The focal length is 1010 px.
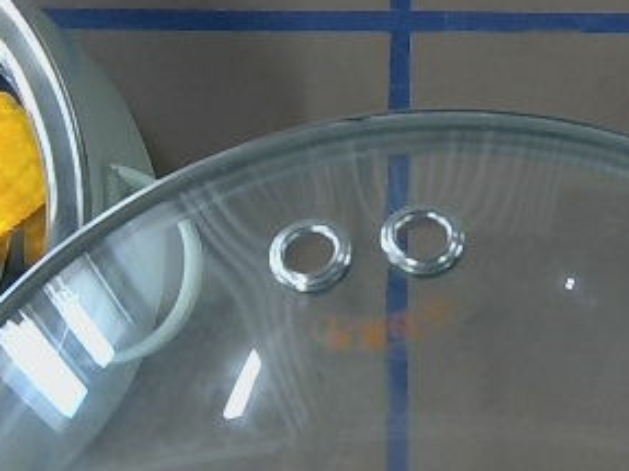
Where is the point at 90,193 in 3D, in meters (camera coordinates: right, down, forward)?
(-0.076, -0.014, 0.353)

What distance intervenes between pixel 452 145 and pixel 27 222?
24.1 cm

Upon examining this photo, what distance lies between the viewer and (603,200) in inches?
8.49

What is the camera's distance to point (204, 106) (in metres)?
0.490

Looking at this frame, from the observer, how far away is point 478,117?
22.0 centimetres

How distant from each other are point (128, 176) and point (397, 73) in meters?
0.172

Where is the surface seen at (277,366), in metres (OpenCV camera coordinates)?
(-0.009, 0.032, 0.243)

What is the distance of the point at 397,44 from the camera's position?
1.603ft

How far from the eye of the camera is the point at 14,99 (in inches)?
16.24

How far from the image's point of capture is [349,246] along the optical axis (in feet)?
0.757

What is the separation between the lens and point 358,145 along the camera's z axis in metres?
0.225

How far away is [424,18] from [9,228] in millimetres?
215

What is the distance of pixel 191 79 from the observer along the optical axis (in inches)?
19.38

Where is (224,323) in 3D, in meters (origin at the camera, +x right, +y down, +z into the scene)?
(-0.021, 0.020, 0.237)

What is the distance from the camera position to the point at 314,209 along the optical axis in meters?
0.229
